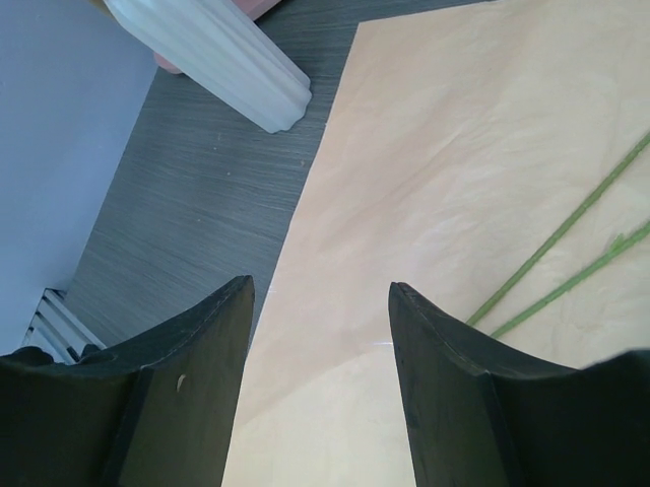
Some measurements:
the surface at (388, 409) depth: 12.7 in
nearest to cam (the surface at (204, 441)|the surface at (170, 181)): the surface at (204, 441)
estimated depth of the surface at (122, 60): 27.6 in
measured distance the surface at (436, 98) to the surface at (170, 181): 15.6 in
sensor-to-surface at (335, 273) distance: 15.0 in
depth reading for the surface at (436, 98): 14.5 in
